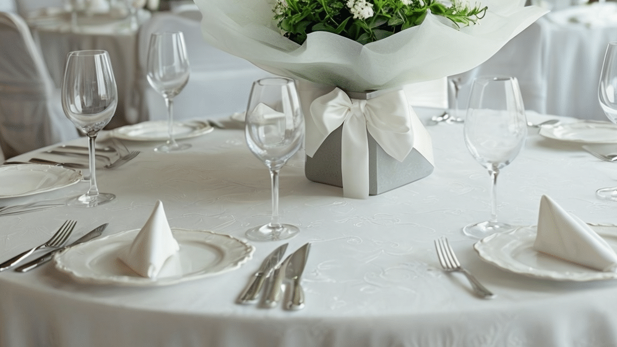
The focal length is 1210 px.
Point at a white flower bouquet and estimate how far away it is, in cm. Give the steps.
Location: (359, 31)
Edge pixels: (203, 20), (534, 20)
Size in the image = 534 - 203 = 331 px
True size: about 48.3 cm
Depth = focal length * true size / size in the image = 1210 * 48.3 / 331 = 176.6 cm
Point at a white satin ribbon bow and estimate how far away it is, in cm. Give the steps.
Location: (362, 124)
Edge pixels: (306, 131), (429, 135)
Size in the image = sqrt((429 - 306)^2 + (135 - 131)^2) = 123 px
True size: about 18.0 cm
Depth = focal length * true size / size in the image = 1210 * 18.0 / 123 = 177.1 cm
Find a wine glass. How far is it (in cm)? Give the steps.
Location: (274, 141)
Edge pixels: (272, 239), (274, 77)
Size in the image = sqrt((274 - 272)^2 + (239 - 77)^2) = 162 px
True size: about 20.8 cm
Depth = focal length * true size / size in the image = 1210 * 20.8 / 162 = 155.4 cm
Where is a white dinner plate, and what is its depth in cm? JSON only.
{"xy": [557, 269], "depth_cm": 145.4}
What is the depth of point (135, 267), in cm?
145.4
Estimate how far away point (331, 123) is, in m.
1.748
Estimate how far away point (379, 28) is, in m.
1.768
